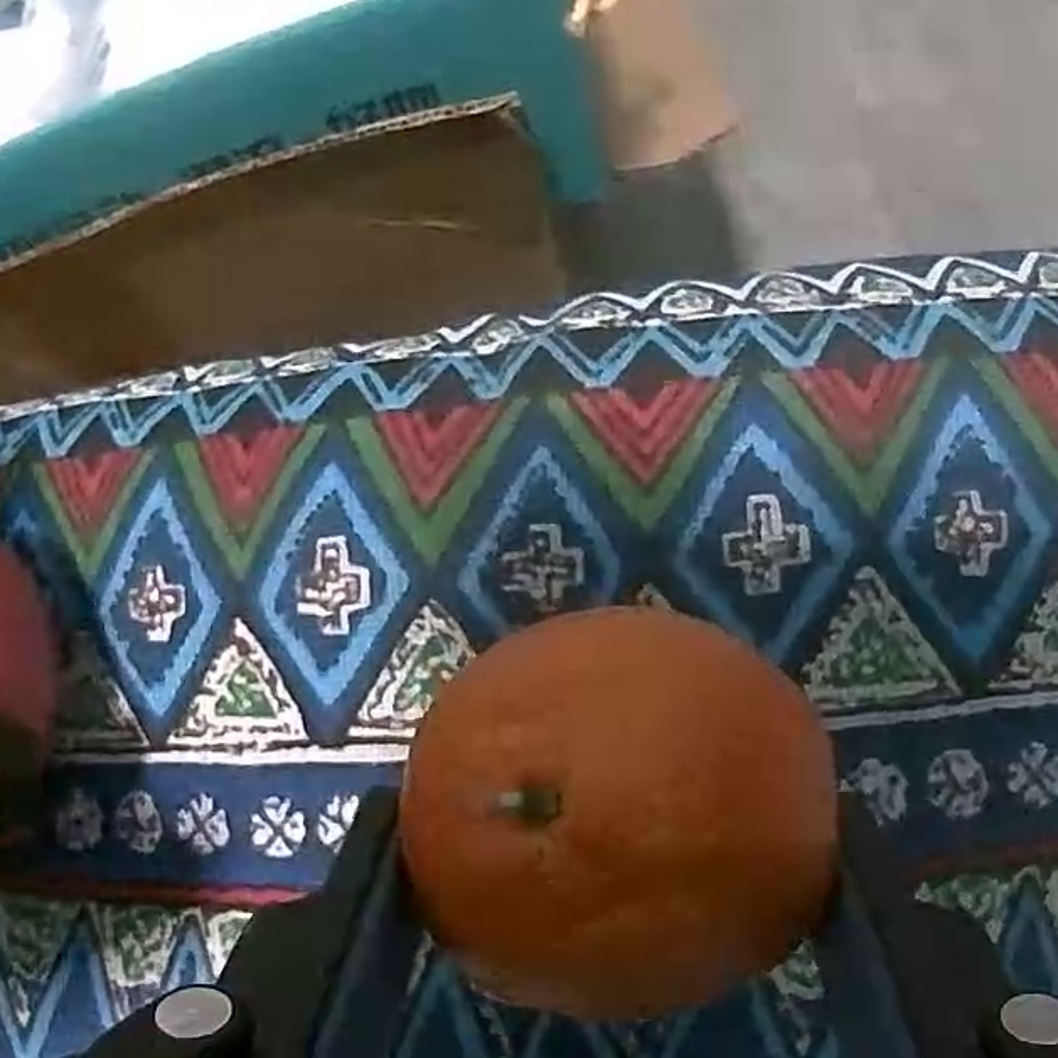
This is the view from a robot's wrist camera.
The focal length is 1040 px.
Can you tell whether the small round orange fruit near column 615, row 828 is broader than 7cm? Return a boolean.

false

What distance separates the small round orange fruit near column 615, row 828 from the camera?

9.1cm

